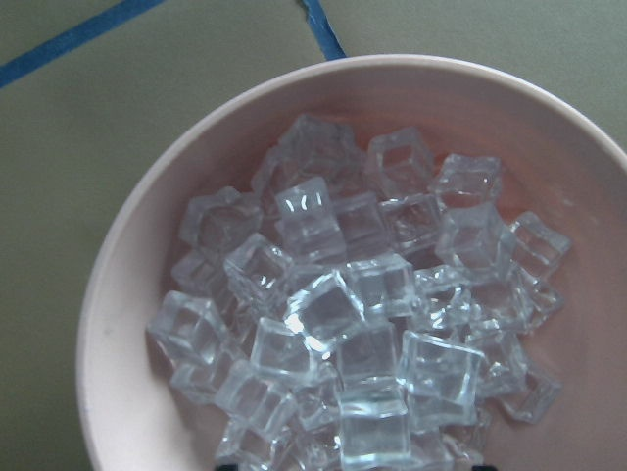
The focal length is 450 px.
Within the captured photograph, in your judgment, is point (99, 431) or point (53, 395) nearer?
point (99, 431)

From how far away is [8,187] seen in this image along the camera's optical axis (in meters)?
0.240

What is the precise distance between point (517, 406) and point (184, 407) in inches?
5.67

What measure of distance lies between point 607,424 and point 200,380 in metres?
0.164

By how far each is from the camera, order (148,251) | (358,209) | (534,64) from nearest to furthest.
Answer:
(148,251), (358,209), (534,64)

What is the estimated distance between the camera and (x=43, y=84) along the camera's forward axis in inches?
9.34

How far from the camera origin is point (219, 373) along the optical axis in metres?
0.185

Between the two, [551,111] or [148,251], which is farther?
[148,251]

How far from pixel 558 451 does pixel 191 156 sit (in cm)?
19.1

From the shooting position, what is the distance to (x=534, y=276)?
0.190 m

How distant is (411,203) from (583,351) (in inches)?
3.76

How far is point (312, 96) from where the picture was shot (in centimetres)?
15.3

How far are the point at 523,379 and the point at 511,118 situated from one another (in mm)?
104

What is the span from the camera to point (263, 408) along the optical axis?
178 mm

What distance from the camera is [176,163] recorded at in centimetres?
14.3

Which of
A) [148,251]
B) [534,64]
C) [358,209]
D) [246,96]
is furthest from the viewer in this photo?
[534,64]

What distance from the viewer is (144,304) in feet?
0.566

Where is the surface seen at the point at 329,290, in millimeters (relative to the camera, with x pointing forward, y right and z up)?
(170, 6, -21)

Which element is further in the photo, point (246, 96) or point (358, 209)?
point (358, 209)

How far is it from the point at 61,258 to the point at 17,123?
75mm

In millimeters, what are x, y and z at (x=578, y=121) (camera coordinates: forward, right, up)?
(140, 82, 35)

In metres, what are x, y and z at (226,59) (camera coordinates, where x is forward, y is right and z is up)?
(0.237, -0.046, 0.091)

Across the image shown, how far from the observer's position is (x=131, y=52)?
23.7 cm
